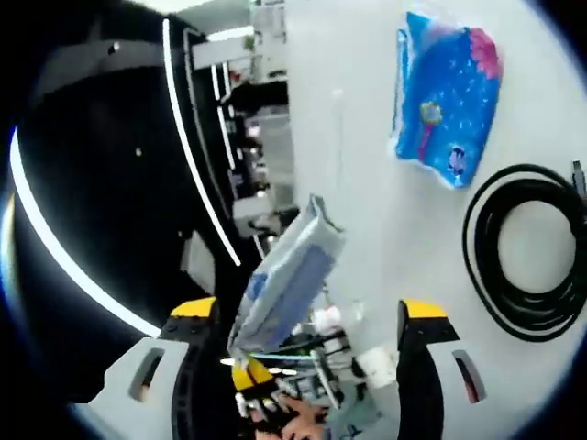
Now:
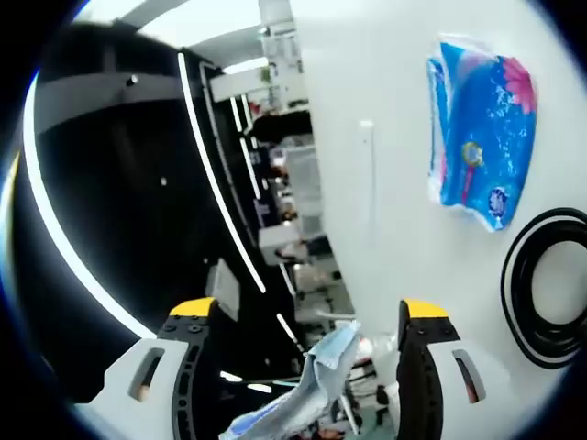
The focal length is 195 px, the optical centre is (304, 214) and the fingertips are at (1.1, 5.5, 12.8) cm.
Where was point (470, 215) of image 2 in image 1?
[428, 172]
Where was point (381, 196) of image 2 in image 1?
[346, 161]
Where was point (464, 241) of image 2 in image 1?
[424, 200]
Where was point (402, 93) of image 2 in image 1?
[372, 62]
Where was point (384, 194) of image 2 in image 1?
[350, 158]
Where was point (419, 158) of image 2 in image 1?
[383, 121]
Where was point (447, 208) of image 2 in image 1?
[403, 162]
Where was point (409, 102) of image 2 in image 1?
[377, 69]
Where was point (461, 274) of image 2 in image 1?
[423, 234]
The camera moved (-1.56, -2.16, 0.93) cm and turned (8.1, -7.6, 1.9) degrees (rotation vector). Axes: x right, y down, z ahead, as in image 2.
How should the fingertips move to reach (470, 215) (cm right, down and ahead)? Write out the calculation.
In image 1: (428, 172)
Lens distortion: too large to triangulate
Depth ≈ 13.3 cm
Right of the camera ≈ 15.5 cm
Down from the camera ≈ 0.1 cm
From the fingertips = (right, down, depth) - fingertips = (15.5, 0.1, 13.3) - (1.1, 5.5, 12.8) = (14.4, -5.4, 0.5) cm
Is that point where the fingertips would close? no
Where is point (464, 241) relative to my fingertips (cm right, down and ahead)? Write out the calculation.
In image 1: (424, 200)
Lens distortion: too large to triangulate
Depth ≈ 14.4 cm
Right of the camera ≈ 15.9 cm
Down from the camera ≈ 2.7 cm
From the fingertips = (right, down, depth) - fingertips = (15.9, 2.7, 14.4) - (1.1, 5.5, 12.8) = (14.8, -2.8, 1.6) cm
Is that point where the fingertips would close? no
